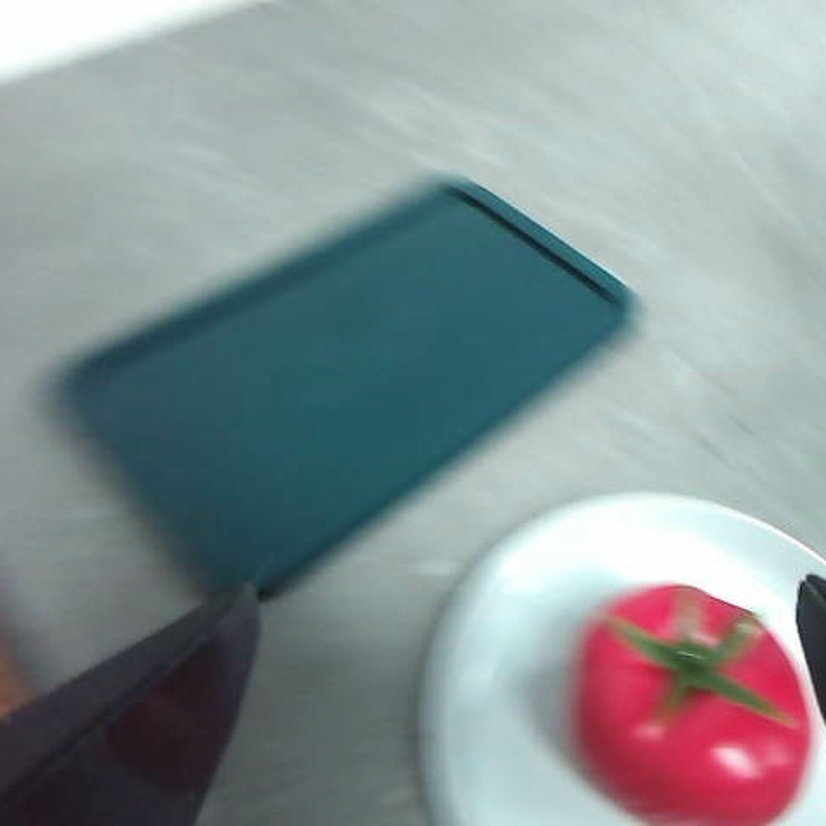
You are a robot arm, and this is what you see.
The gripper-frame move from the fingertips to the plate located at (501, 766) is 1 centimeter left, 15 centimeters down and 11 centimeters forward.
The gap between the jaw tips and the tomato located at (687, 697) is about 14 centimeters.
